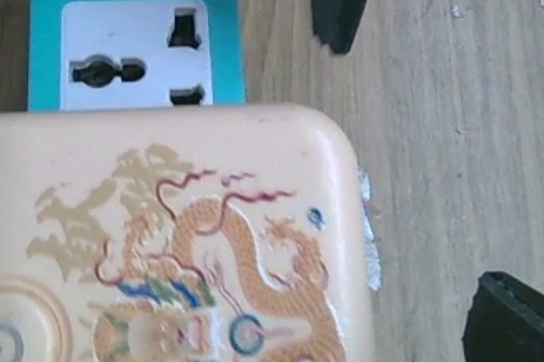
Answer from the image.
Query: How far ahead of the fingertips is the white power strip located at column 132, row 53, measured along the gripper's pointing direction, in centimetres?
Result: 6.6 cm
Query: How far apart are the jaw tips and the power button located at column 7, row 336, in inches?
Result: 1.3 in
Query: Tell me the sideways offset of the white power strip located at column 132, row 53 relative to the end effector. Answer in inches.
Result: 0.7 in left
